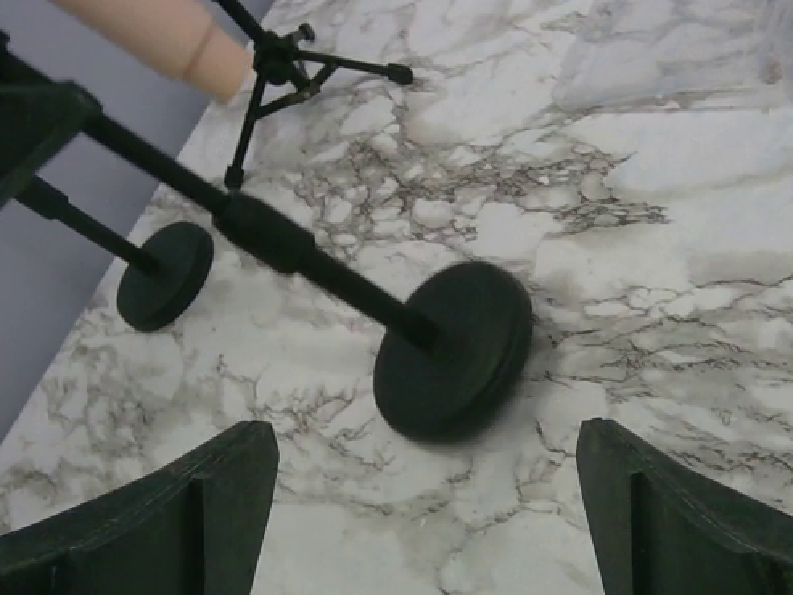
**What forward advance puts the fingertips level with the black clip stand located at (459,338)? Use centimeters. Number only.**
14.8

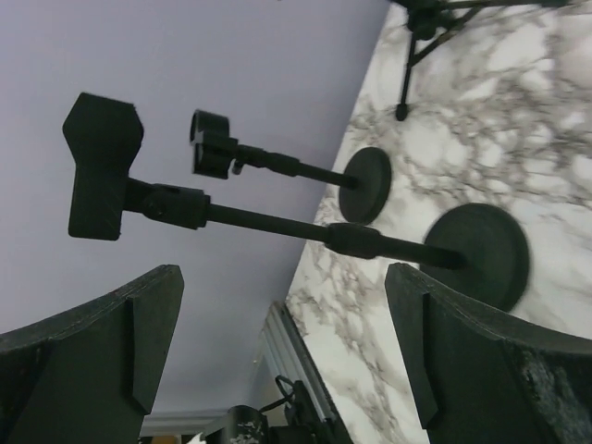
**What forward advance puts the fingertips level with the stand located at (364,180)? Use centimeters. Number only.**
27.3

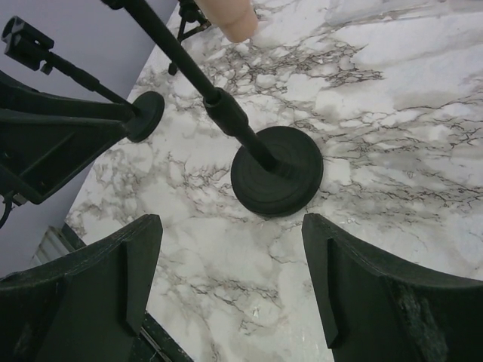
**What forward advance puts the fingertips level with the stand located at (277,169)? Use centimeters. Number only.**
14.9

